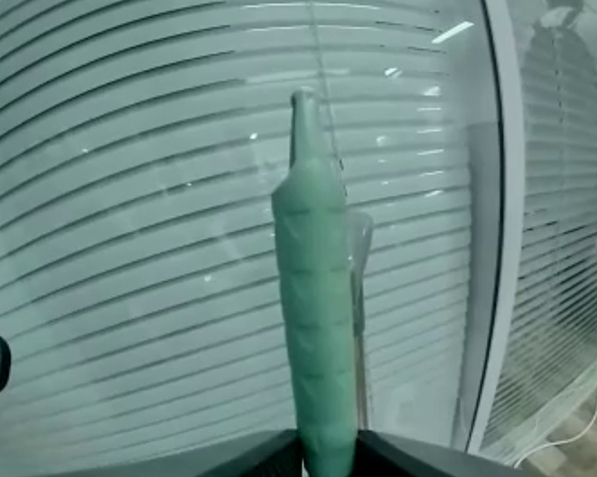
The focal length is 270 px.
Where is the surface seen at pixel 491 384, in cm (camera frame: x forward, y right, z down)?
(30.4, 29.0, 20.6)

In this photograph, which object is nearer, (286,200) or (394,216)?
(286,200)

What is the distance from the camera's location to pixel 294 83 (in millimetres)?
224

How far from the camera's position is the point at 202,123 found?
21.3 centimetres

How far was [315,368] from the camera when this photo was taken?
0.250ft

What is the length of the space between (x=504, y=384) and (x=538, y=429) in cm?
38.9

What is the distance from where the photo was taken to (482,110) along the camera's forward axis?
251 millimetres

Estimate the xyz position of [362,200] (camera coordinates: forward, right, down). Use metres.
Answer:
(0.255, 0.059, -0.037)

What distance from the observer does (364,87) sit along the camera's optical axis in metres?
0.237

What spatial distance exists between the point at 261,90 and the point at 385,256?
18.9 cm

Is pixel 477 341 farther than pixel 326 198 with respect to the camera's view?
Yes

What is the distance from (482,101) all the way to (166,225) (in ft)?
1.075

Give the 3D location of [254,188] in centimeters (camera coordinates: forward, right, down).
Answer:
(23.1, -3.6, -4.2)

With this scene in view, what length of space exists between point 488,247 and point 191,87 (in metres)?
0.336

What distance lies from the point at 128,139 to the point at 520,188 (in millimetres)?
373

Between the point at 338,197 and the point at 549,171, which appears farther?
the point at 549,171

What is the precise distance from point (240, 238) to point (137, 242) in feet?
0.278

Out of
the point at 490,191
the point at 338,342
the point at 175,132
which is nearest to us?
the point at 338,342

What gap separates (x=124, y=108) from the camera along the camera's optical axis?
196 mm

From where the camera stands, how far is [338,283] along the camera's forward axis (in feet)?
0.253

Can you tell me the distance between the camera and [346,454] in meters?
0.075

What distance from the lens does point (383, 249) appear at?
26.9cm

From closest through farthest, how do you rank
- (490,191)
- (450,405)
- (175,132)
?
(175,132) → (490,191) → (450,405)
